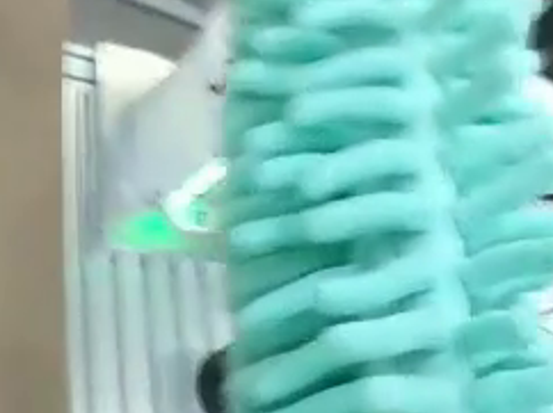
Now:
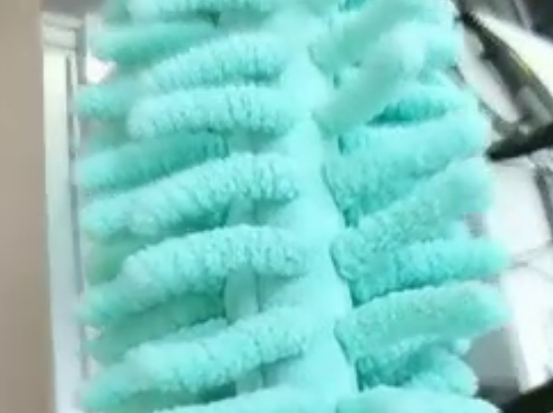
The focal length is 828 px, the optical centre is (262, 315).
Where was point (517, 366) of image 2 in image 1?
out of view
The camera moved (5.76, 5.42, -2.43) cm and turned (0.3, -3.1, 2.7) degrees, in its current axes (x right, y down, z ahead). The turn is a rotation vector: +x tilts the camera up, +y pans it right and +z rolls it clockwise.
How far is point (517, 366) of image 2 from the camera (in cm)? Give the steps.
Match in image 1: out of view, so can't triangulate
Depth by eye ≈ 83.0 cm
